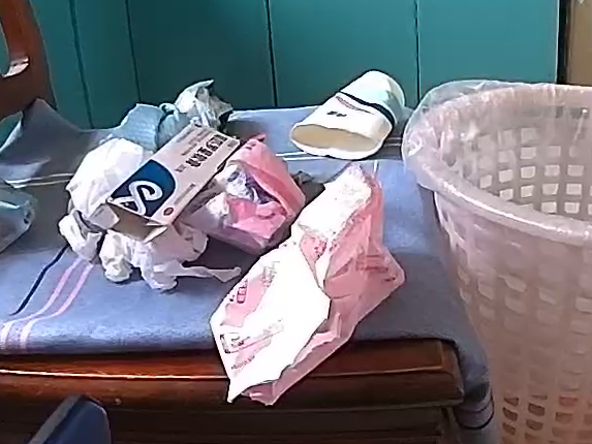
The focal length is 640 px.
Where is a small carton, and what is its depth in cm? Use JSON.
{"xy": [172, 176], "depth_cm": 37.3}
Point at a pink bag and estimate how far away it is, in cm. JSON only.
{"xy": [254, 196], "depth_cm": 37.7}
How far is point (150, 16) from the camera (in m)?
1.698
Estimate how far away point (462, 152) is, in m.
0.517
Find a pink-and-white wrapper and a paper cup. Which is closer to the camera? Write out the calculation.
Pink-and-white wrapper: pixel (311, 284), depth ≈ 25.6 cm
Paper cup: pixel (352, 119), depth ≈ 52.7 cm
Depths: 25.6 < 52.7
Closer: pink-and-white wrapper
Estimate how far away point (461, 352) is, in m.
0.326
